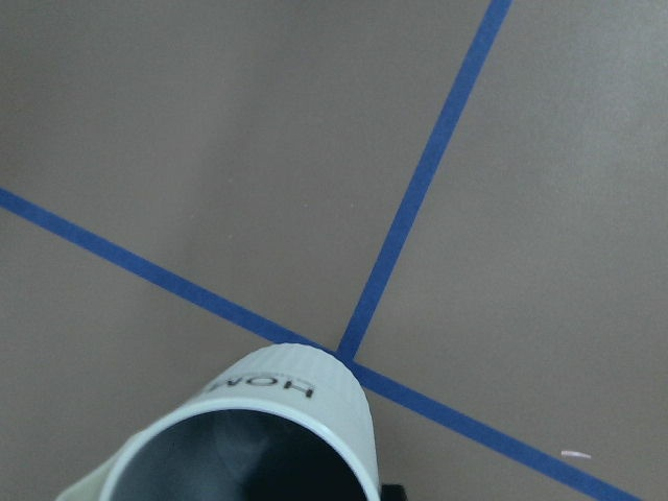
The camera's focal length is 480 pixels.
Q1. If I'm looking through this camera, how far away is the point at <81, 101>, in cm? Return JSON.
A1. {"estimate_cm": 26}

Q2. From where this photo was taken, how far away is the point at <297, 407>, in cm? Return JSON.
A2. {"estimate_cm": 13}

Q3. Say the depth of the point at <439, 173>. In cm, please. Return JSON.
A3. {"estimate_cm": 25}

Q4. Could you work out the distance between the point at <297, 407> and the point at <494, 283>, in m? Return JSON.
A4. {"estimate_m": 0.15}

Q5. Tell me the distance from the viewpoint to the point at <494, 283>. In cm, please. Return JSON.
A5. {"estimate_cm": 24}

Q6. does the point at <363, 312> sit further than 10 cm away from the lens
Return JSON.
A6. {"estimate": true}

